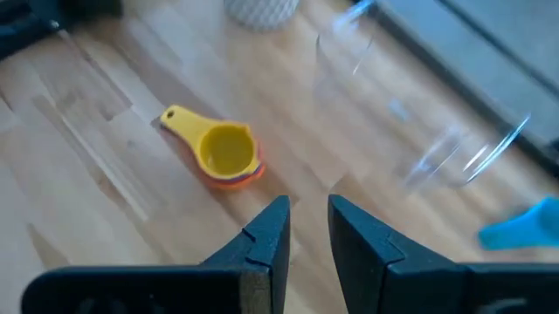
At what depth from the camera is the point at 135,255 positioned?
1.179ft

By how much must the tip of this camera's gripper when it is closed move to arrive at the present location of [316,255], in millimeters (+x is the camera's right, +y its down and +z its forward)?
(32, 114, 271)

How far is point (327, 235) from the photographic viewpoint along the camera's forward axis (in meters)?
0.389

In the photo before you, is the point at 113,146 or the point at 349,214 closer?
the point at 349,214

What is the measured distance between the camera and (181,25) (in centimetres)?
46.8

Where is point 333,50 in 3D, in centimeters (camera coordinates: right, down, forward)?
(8.2, -18.3, 48.1)

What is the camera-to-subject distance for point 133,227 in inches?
14.53

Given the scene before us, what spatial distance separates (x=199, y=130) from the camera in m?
0.352

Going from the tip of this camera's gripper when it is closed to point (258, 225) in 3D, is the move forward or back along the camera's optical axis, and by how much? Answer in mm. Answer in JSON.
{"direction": "back", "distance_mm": 31}

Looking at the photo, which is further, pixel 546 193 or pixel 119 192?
pixel 546 193

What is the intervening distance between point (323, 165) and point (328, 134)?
0.163 feet

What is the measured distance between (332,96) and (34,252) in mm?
457

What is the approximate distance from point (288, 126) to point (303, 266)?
0.200 metres

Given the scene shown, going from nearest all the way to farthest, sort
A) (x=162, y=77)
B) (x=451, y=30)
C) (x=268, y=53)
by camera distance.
(x=162, y=77)
(x=268, y=53)
(x=451, y=30)

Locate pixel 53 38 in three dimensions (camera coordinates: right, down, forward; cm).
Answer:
(-36.3, -18.7, 43.9)

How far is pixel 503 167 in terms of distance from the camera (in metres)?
0.444

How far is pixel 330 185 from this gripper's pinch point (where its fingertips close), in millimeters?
307

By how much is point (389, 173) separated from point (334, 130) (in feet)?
0.346

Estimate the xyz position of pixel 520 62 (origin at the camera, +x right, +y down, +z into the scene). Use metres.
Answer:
(0.466, -0.189, 0.555)

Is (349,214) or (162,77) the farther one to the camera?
(162,77)

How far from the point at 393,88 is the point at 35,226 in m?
0.550

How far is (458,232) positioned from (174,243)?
397 mm

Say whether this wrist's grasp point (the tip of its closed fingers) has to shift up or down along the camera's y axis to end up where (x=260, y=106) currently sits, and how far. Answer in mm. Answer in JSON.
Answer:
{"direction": "up", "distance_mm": 97}

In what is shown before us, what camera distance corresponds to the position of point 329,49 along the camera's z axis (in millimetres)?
480

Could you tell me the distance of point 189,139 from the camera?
1.145ft

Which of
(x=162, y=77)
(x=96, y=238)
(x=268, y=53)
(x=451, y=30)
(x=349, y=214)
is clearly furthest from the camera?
(x=451, y=30)

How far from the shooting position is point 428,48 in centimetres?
48.4
